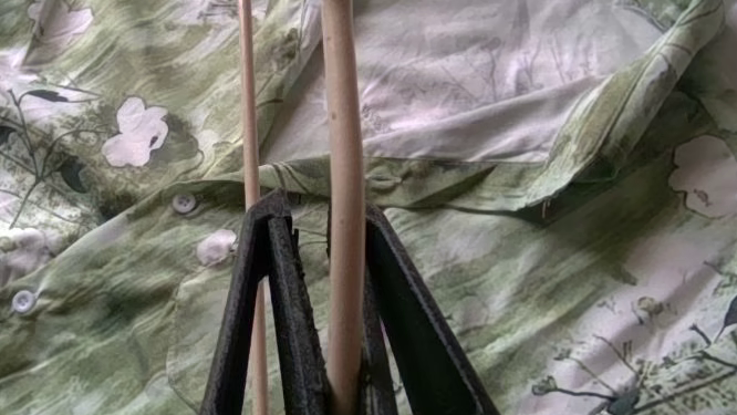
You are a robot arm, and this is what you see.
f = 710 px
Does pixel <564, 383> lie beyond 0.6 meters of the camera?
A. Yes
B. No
B
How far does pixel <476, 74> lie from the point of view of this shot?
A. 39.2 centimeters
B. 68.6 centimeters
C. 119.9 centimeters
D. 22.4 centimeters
A
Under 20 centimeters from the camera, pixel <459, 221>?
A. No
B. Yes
A
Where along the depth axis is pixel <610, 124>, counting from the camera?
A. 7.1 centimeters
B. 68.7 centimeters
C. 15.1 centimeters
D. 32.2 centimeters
D
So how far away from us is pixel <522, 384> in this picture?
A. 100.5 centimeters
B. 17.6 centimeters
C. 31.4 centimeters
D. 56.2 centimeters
C
